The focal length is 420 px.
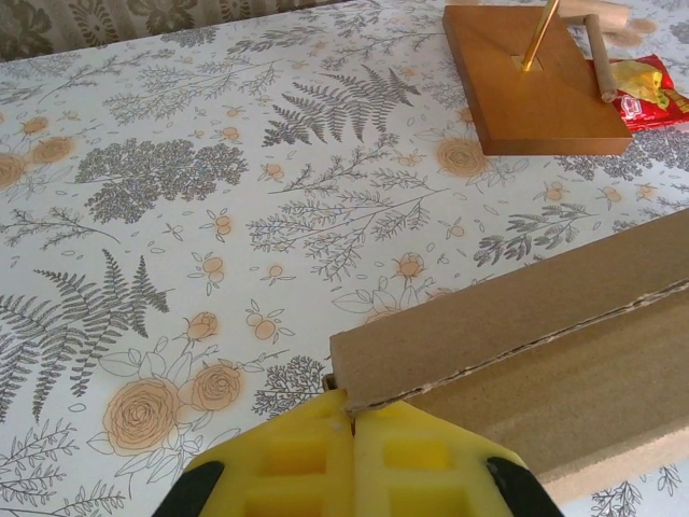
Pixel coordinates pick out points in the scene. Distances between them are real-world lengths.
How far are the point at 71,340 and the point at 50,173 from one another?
151 millimetres

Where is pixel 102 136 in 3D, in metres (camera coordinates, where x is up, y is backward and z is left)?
(0.103, -0.348, 0.205)

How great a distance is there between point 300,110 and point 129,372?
0.827ft

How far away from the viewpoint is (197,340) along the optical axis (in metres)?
0.253

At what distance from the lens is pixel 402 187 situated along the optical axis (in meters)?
0.326

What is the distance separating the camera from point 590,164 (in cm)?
34.7

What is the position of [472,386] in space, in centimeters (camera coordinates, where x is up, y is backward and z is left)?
(-3.1, -10.1, -3.0)

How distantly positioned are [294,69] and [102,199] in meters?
0.214

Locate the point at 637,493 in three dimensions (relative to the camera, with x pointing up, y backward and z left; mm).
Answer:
(-121, -215, -150)

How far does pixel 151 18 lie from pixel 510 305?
1.621ft

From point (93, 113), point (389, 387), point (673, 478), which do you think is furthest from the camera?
point (93, 113)

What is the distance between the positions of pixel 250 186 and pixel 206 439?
0.595ft

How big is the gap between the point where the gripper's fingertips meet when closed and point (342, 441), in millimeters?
25

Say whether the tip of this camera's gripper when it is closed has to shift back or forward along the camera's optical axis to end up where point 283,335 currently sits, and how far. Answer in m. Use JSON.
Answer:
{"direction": "forward", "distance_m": 0.163}

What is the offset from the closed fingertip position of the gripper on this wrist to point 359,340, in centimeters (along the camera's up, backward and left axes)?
(1.6, -0.3, -0.1)

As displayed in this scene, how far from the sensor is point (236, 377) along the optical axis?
0.242 meters

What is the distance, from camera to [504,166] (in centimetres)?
34.2

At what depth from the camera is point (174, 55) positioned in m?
0.414

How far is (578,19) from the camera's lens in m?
0.446

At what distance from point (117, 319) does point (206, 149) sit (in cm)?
15.5

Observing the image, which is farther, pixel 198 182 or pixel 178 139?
pixel 178 139

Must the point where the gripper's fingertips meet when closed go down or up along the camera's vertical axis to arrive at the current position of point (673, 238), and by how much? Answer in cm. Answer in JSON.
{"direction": "up", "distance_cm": 4.0}

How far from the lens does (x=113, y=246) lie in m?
0.289

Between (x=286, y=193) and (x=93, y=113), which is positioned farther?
(x=93, y=113)

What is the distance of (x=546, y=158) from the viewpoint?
0.349 m

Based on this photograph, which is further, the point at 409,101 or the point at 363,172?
the point at 409,101

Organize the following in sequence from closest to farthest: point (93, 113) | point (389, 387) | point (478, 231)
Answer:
point (389, 387) → point (478, 231) → point (93, 113)
